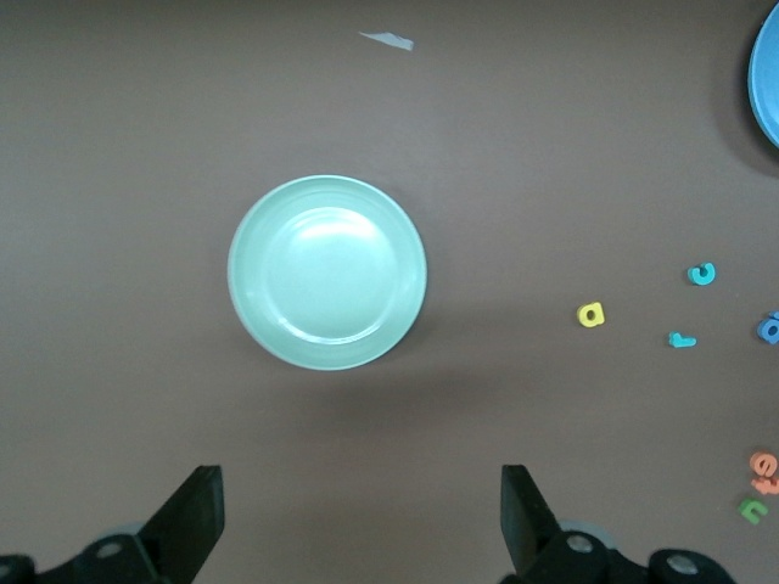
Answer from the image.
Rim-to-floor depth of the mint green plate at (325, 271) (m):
0.020 meters
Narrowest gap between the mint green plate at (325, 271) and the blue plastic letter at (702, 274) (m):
0.284 meters
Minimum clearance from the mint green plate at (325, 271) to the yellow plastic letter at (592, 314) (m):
0.168 meters
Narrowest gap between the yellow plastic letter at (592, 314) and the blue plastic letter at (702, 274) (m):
0.097 meters
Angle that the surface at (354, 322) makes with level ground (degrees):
2 deg
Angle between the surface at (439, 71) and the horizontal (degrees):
0 deg
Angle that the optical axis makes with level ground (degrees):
84 deg
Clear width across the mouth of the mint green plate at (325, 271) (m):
0.187 meters
